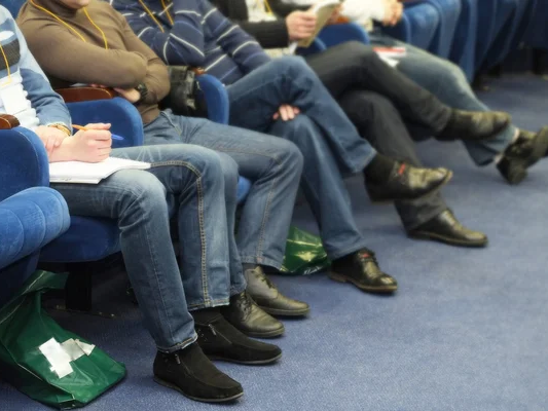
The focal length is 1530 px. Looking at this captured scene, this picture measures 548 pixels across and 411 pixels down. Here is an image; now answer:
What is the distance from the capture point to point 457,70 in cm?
636

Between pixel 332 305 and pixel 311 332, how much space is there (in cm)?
36

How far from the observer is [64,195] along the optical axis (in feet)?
11.2

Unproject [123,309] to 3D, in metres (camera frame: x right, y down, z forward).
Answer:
(-0.43, 0.30, 4.35)

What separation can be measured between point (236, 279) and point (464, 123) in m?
2.24

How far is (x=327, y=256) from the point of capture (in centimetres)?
484

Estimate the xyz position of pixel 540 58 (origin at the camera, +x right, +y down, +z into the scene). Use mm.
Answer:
(2034, -1127, 11700)

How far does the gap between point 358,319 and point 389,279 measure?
0.33 meters

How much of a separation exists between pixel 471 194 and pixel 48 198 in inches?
144

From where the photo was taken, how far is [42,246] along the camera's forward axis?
323 cm

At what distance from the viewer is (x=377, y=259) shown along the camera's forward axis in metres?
5.22

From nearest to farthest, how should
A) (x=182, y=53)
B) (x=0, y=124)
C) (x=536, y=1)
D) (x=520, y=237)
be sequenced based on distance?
(x=0, y=124), (x=182, y=53), (x=520, y=237), (x=536, y=1)

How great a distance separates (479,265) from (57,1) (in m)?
1.83

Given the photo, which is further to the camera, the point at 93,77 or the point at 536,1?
the point at 536,1

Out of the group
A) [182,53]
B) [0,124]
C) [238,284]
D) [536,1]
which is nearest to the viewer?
[0,124]

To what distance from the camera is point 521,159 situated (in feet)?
21.7

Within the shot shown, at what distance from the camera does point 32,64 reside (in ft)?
12.7

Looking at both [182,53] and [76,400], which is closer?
[76,400]

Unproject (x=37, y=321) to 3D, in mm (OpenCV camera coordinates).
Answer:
(-542, 265, 3509)

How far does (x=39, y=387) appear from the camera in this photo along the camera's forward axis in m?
3.38

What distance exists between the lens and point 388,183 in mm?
5127

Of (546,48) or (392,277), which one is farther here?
(546,48)

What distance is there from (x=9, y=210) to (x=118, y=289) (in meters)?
1.68
